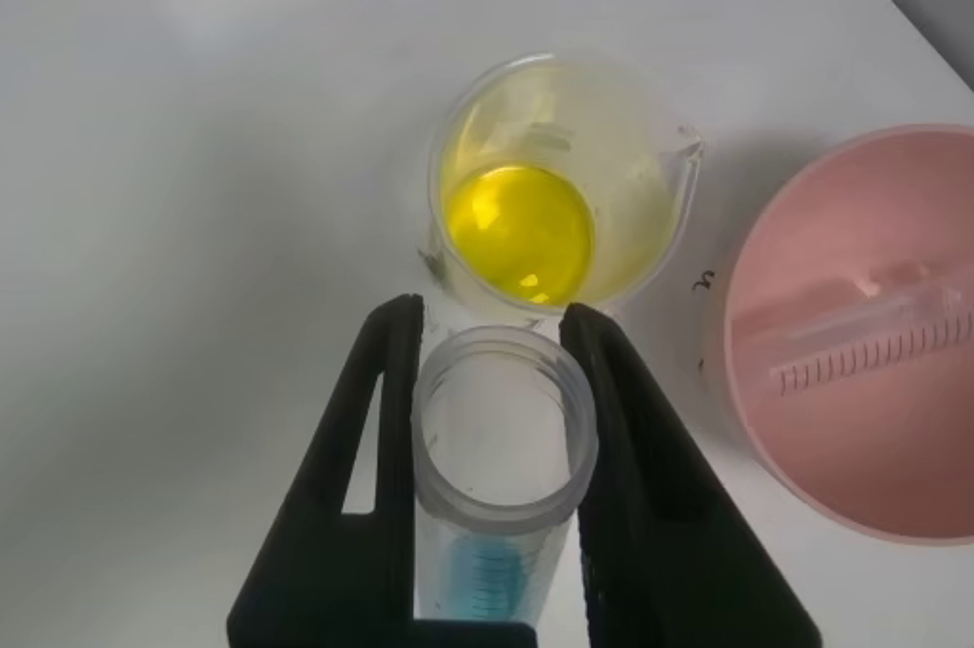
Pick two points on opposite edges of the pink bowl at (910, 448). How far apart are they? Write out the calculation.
Actual span ~ 14.3 cm
Edges: (878, 132), (878, 534)
Apparent span = 534 - 132 = 402 px
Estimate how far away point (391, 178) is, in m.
0.290
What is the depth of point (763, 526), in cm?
29.0
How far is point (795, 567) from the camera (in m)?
0.290
